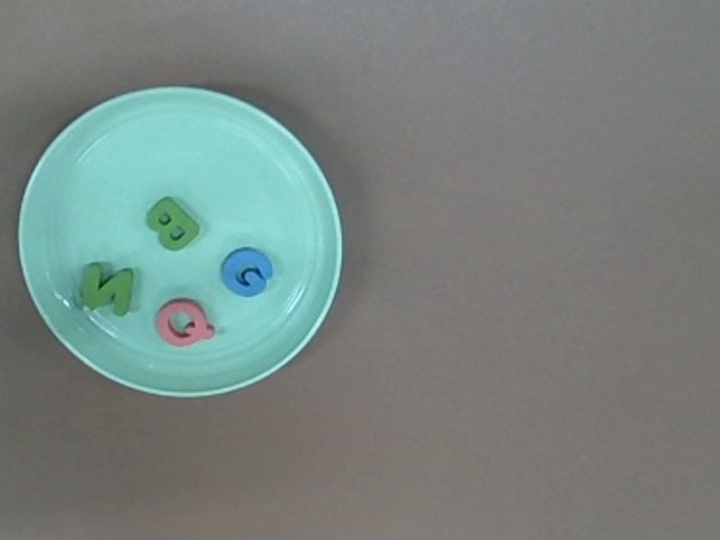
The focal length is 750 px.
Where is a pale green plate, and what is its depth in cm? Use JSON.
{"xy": [203, 149], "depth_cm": 46.0}
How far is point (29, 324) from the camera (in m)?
0.497
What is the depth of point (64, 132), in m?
0.433
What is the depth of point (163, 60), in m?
0.445
